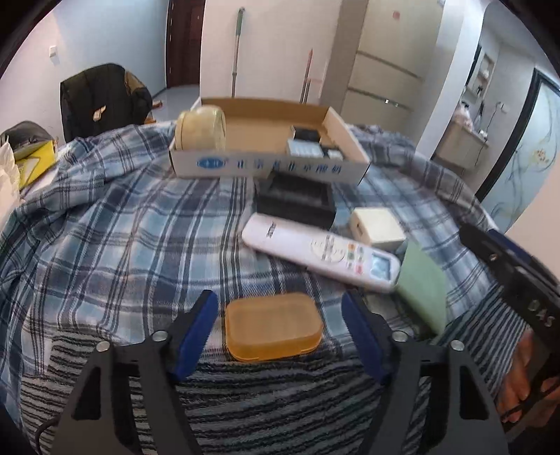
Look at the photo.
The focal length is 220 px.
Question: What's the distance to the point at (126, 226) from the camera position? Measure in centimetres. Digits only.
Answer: 17.5

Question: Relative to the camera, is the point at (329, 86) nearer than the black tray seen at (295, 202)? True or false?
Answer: false

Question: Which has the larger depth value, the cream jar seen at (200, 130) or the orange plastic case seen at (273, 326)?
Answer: cream jar

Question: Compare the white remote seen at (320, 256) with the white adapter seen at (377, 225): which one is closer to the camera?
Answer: white remote

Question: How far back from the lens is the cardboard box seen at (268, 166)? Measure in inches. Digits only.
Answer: 9.1

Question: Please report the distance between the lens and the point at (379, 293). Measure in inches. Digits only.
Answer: 6.7

